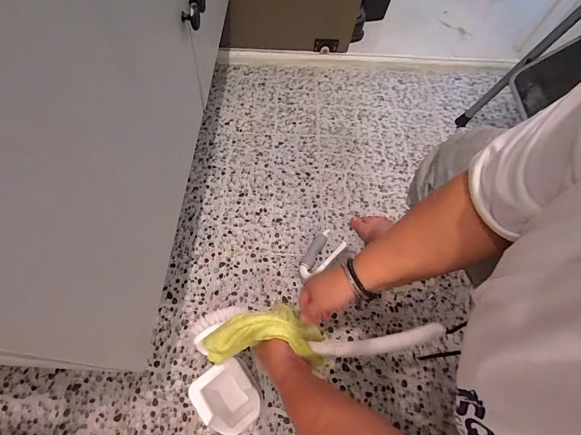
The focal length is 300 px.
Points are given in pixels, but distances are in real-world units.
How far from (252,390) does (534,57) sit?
0.977m

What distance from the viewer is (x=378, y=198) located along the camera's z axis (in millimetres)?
842

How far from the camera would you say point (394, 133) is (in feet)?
3.141

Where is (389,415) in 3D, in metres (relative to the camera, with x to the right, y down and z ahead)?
(0.192, 0.391, 0.600)

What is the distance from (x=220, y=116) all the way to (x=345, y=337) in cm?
73.6

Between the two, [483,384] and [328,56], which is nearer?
[483,384]

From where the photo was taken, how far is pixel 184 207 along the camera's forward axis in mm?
779

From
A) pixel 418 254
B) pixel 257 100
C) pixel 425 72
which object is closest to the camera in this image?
pixel 418 254

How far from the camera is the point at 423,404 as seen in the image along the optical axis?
61.5 cm

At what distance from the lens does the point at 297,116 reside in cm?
95.8

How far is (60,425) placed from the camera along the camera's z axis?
1.750 ft

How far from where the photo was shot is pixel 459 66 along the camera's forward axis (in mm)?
1096

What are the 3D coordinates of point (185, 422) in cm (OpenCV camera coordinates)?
(-20.5, 39.6, 55.7)

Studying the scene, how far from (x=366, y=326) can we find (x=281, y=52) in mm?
922

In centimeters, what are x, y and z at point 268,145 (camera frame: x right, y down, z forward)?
(-7.1, -21.8, 90.3)

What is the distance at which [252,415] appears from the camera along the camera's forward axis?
0.535 metres

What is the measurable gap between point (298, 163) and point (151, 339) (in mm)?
583

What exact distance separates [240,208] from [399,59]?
0.787 metres

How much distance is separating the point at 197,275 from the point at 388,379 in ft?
1.552

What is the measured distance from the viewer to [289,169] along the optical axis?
0.863 m

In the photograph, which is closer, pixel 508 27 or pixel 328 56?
pixel 328 56

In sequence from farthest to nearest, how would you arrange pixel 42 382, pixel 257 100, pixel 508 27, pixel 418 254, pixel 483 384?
pixel 508 27 → pixel 257 100 → pixel 42 382 → pixel 418 254 → pixel 483 384

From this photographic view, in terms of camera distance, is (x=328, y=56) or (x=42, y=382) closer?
(x=42, y=382)
